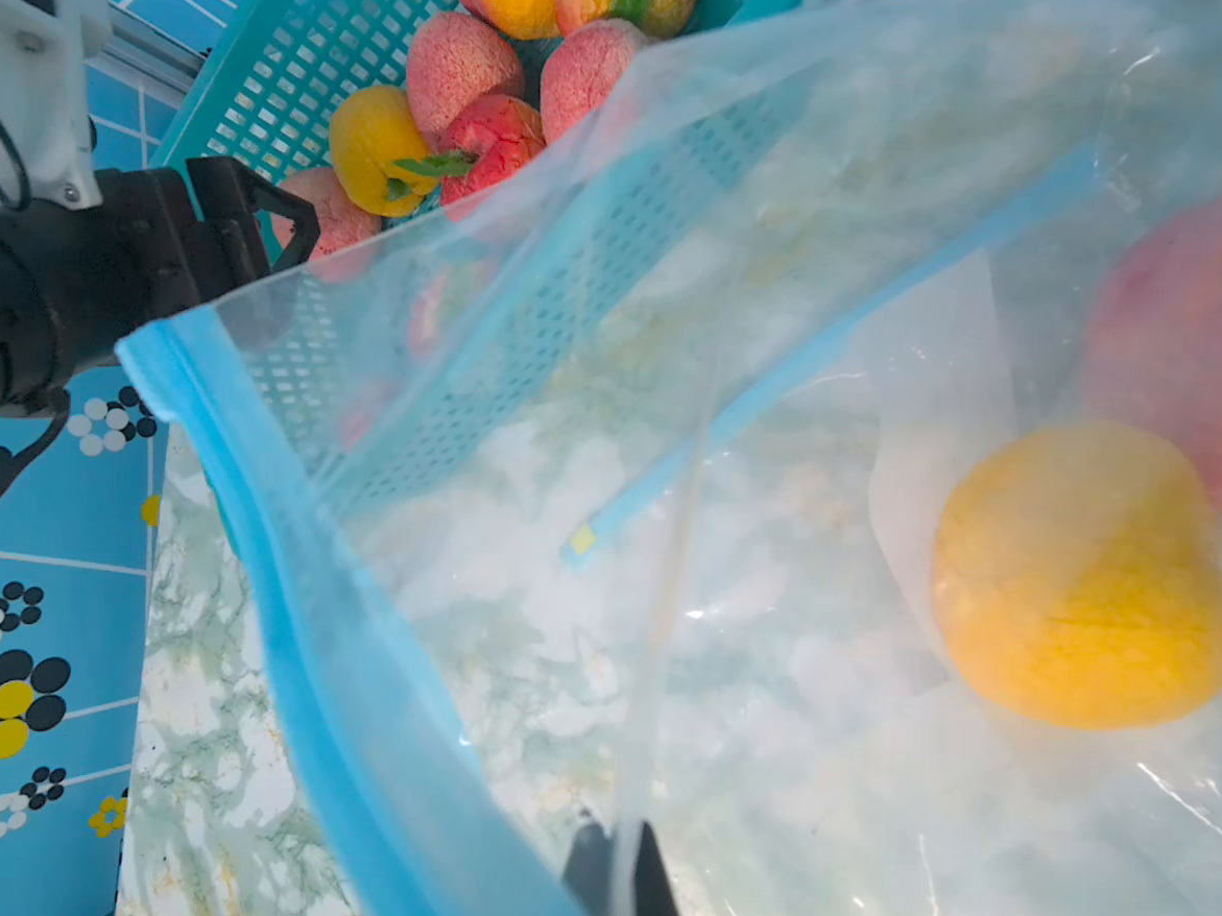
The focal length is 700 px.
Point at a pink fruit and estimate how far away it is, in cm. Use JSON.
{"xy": [460, 54], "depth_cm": 35.2}
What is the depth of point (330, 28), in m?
0.404
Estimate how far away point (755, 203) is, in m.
0.309
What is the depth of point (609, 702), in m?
0.334
